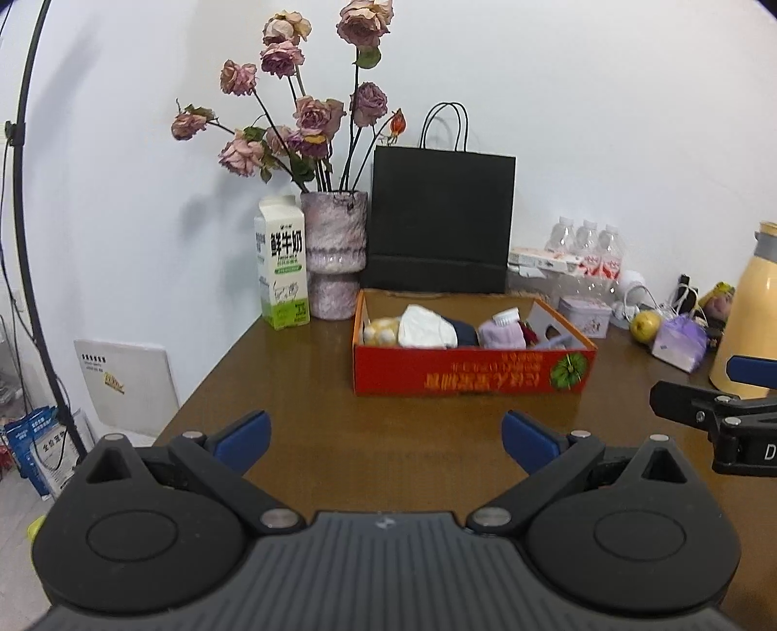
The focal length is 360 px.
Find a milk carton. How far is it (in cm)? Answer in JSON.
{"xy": [279, 224], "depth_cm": 58.2}
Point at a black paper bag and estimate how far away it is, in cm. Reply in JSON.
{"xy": [441, 213], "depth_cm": 61.8}
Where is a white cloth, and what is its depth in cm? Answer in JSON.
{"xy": [422, 329], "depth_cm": 47.6}
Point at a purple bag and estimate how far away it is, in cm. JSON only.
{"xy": [681, 340], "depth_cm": 51.9}
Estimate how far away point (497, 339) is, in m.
0.49
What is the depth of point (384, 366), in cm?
43.6
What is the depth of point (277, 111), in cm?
65.0
